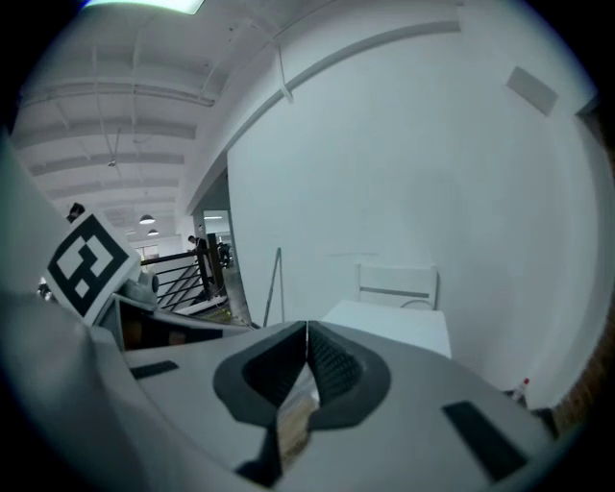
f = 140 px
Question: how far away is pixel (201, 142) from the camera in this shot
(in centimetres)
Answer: 180.3 centimetres

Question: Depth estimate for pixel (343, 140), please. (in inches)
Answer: 24.2 inches

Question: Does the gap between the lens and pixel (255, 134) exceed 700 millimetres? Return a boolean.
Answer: true

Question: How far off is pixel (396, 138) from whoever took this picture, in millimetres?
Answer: 475 millimetres

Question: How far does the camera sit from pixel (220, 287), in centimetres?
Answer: 231.1 centimetres

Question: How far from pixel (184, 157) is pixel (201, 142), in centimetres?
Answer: 201.3 centimetres

